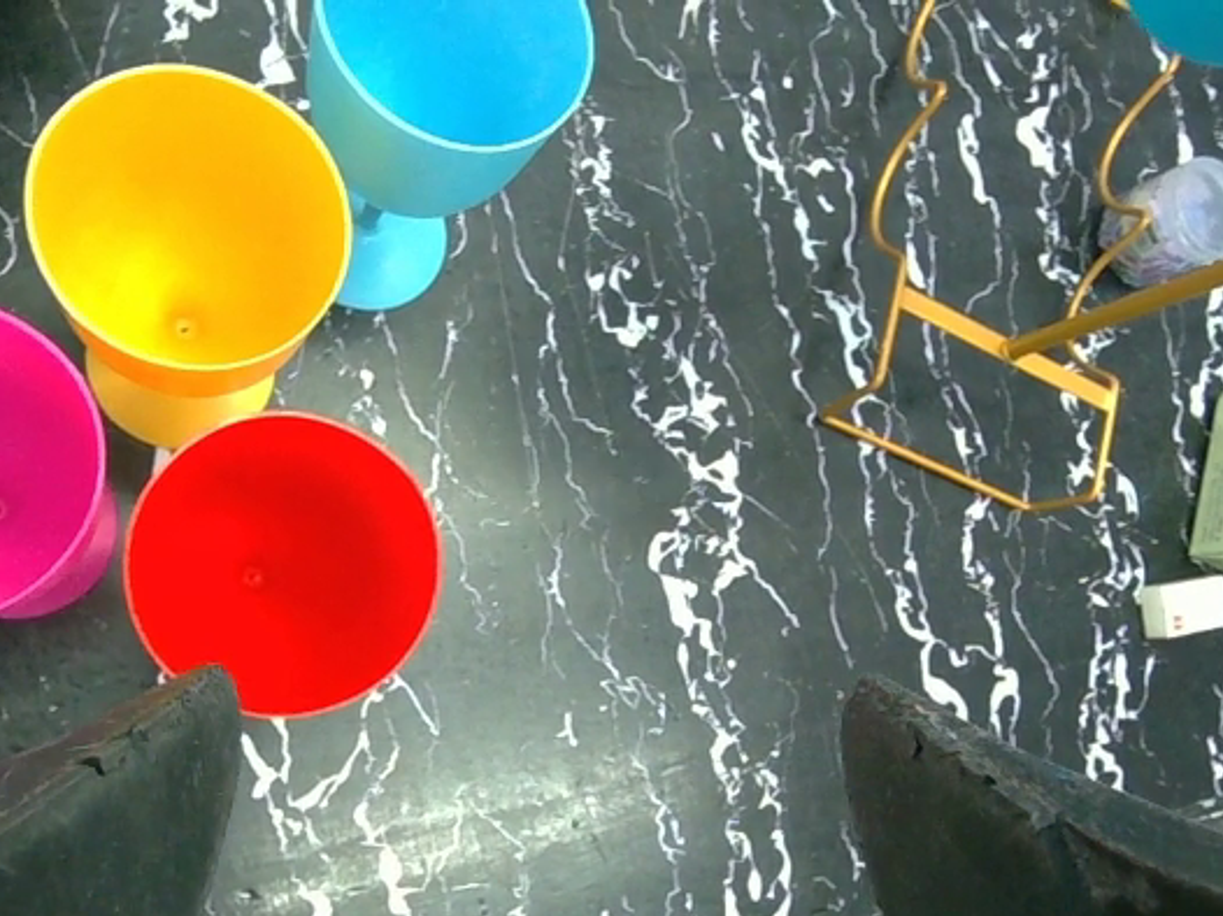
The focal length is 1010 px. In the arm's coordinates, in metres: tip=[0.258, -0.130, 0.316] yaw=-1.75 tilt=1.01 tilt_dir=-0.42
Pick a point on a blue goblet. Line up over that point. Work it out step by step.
Blue goblet: pixel (445, 80)
Going straight down, the gripper lands at: (360, 673)
Offset right in the picture ≈ 0.034 m
Offset up in the picture ≈ 0.209 m
Picture right, in the arm's axes = (cos(yaw), sin(yaw)) = (cos(-1.75), sin(-1.75)) = (-0.178, -0.984)
Picture up, in the arm's axes = (-sin(yaw), cos(yaw)) = (0.984, -0.178)
Move = offset right × picture right + offset up × picture up = 0.034 × (-0.178, -0.984) + 0.209 × (0.984, -0.178) = (0.200, -0.071) m
Target = tip + move = (0.258, -0.130) + (0.200, -0.071) = (0.458, -0.201) m
Distance to move = √(0.200² + (-0.071)²) = 0.212 m
Lined up already (within 0.02 m)? 0.212 ≥ 0.02, so no
